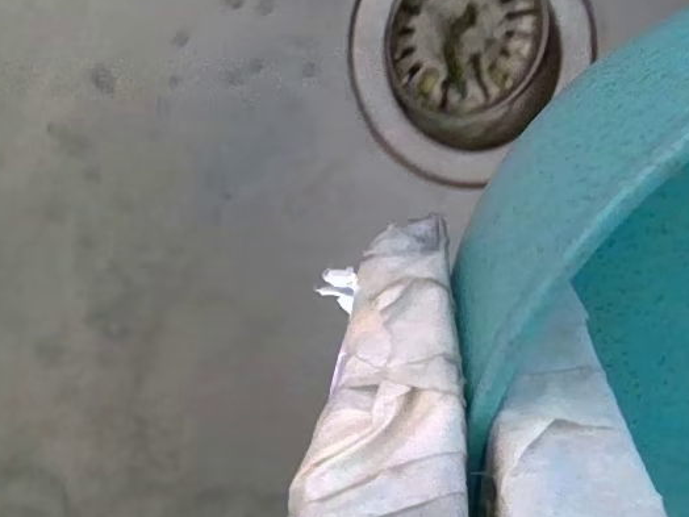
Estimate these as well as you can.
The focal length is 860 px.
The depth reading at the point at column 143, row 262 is 0.35 m.
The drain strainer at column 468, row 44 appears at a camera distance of 0.38 m.
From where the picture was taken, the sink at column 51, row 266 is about 0.34 m away.
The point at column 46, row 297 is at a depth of 0.34 m.
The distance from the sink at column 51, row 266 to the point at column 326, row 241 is 0.11 m.
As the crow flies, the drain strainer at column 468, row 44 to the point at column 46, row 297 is 0.21 m.
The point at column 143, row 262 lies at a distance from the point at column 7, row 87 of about 0.08 m.
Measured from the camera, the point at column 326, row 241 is 0.37 m away.
